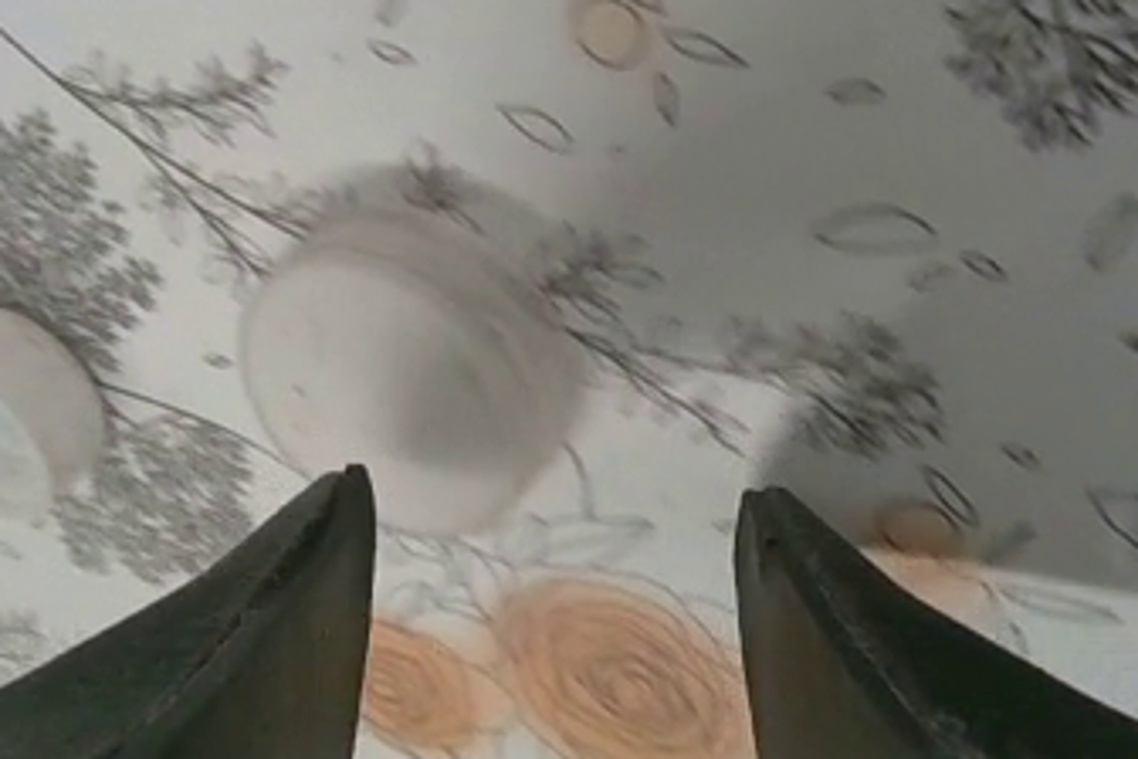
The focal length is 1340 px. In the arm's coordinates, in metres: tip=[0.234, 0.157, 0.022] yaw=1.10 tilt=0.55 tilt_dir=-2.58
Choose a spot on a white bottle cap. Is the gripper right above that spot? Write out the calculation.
White bottle cap: pixel (401, 357)
Spot straight below the gripper: (600, 450)
Gap right in the image ≈ -0.022 m
Gap up in the image ≈ 0.011 m
Image right, in the arm's axes = (cos(yaw), sin(yaw)) = (cos(1.10), sin(1.10)) = (0.454, 0.891)
Image up, in the arm's axes = (-sin(yaw), cos(yaw)) = (-0.891, 0.454)
Move = gap right · image right + gap up · image up = -0.022 · (0.454, 0.891) + 0.011 · (-0.891, 0.454) = (-0.020, -0.015) m
Goal = tip + move = (0.234, 0.157) + (-0.020, -0.015) = (0.214, 0.142) m
Length of the move = √((-0.020)² + (-0.015)²) = 0.025 m
Lined up (within 0.02 m)? 0.025 ≥ 0.02, so no
